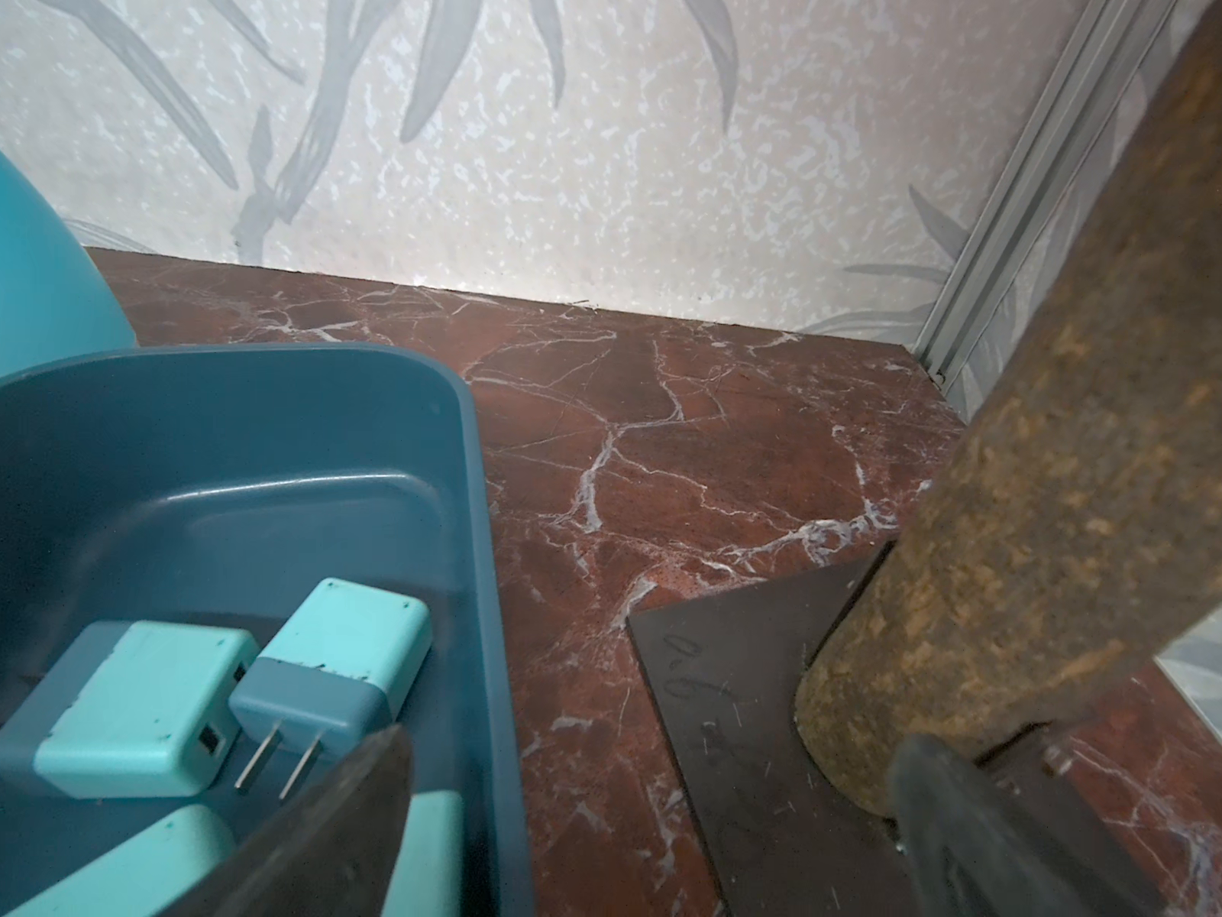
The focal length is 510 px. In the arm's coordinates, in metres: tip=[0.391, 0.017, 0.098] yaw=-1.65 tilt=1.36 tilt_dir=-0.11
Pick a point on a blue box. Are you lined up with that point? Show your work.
Blue box: at (438, 446)
Where the gripper would land, going straight down: (610, 901)
Gap right in the picture: about -0.091 m
Gap up in the picture: about 0.144 m
Picture right, in the arm's axes = (cos(yaw), sin(yaw)) = (cos(-1.65), sin(-1.65)) = (-0.079, -0.997)
Picture up, in the arm's axes = (-sin(yaw), cos(yaw)) = (0.997, -0.079)
Move = gap right * picture right + gap up * picture up = -0.091 * (-0.079, -0.997) + 0.144 * (0.997, -0.079) = (0.151, 0.079) m
Target = tip + move = (0.391, 0.017) + (0.151, 0.079) = (0.542, 0.096) m
Distance to move = sqrt(0.151^2 + 0.079^2) = 0.170 m
Lined up (within 0.02 m)? 0.170 >= 0.02, so no
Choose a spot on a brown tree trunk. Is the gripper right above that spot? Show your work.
Brown tree trunk: at (1082, 474)
Where the gripper would land, going straight down: (610, 901)
Gap right in the picture: about 0.073 m
Gap up in the picture: about 0.030 m
Picture right, in the arm's axes = (cos(yaw), sin(yaw)) = (cos(-1.65), sin(-1.65)) = (-0.079, -0.997)
Picture up, in the arm's axes = (-sin(yaw), cos(yaw)) = (0.997, -0.079)
Move = gap right * picture right + gap up * picture up = 0.073 * (-0.079, -0.997) + 0.030 * (0.997, -0.079) = (0.024, -0.075) m
Target = tip + move = (0.391, 0.017) + (0.024, -0.075) = (0.415, -0.058) m
Distance to move = sqrt(0.024^2 + (-0.075)^2) = 0.079 m
Lined up (within 0.02 m)? 0.079 >= 0.02, so no
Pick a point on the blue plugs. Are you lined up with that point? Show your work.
Blue plugs: at (137, 707)
Where the gripper would land, going straight down: (610, 901)
Gap right in the picture: about -0.138 m
Gap up in the picture: about 0.029 m
Picture right, in the arm's axes = (cos(yaw), sin(yaw)) = (cos(-1.65), sin(-1.65)) = (-0.079, -0.997)
Picture up, in the arm's axes = (-sin(yaw), cos(yaw)) = (0.997, -0.079)
Move = gap right * picture right + gap up * picture up = -0.138 * (-0.079, -0.997) + 0.029 * (0.997, -0.079) = (0.040, 0.135) m
Target = tip + move = (0.391, 0.017) + (0.040, 0.135) = (0.431, 0.152) m
Distance to move = sqrt(0.040^2 + 0.135^2) = 0.141 m
Lined up (within 0.02 m)? 0.141 >= 0.02, so no
